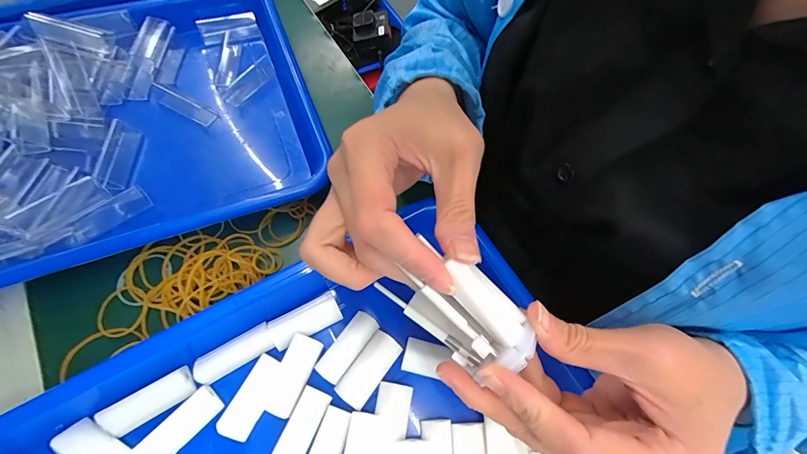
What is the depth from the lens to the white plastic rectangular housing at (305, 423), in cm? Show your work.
Edges: (320, 390), (288, 453)
Real size parallel to the image plane ≈ 4.2 cm
Size in the image = √((320 − 288)² + (453 − 390)²) = 71 px
Focal length ≈ 350 px
Distance = focal length × real size ÷ size in the image = 350 × 4.2 ÷ 71 = 20.7 cm
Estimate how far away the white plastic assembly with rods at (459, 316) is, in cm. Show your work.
Edges: (401, 266), (509, 369)
Real size parallel to the image plane ≈ 7.1 cm
Size in the image = √((509 − 401)² + (369 − 266)²) = 149 px
Distance = focal length × real size ÷ size in the image = 350 × 7.1 ÷ 149 = 16.7 cm
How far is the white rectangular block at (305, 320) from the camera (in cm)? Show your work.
Edges: (271, 338), (337, 304)
Real size parallel to the image plane ≈ 4.9 cm
Size in the image = √((337 − 271)² + (338 − 304)²) = 74 px
Distance = focal length × real size ÷ size in the image = 350 × 4.9 ÷ 74 = 23.2 cm
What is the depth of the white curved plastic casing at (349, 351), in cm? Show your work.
Edges: (371, 315), (323, 377)
Real size parallel to the image plane ≈ 5.1 cm
Size in the image = √((371 − 323)² + (377 − 315)²) = 78 px
Distance = focal length × real size ÷ size in the image = 350 × 5.1 ÷ 78 = 22.9 cm
